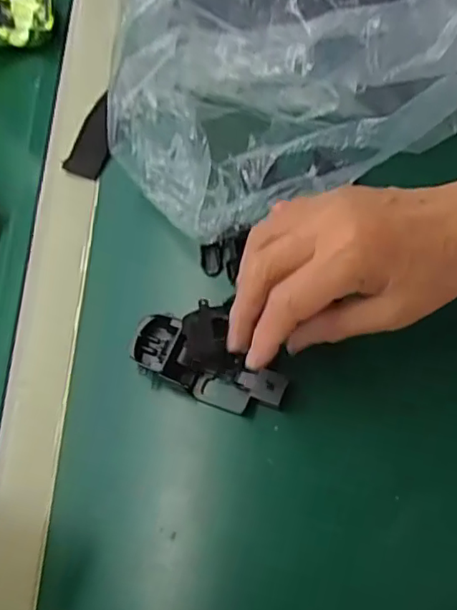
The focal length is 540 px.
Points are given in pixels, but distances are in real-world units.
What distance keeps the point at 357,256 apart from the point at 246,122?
20.9cm

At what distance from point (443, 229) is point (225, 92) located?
0.682 ft

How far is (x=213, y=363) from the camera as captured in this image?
351 millimetres

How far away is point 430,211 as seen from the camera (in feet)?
0.915

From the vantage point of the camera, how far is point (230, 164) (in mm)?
425

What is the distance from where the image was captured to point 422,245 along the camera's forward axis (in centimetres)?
26.8

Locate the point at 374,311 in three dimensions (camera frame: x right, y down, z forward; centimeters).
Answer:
(8.0, 0.7, 28.6)

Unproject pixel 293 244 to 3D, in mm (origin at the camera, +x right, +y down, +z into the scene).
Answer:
(36, -25, 286)

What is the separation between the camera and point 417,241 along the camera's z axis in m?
0.268

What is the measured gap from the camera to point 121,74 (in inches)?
15.70

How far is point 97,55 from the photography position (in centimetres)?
52.9

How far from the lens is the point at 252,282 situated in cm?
29.8

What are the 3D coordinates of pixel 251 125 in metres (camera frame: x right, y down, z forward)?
(0.024, -0.118, 0.445)

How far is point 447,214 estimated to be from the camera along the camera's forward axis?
0.910ft

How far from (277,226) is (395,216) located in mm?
61
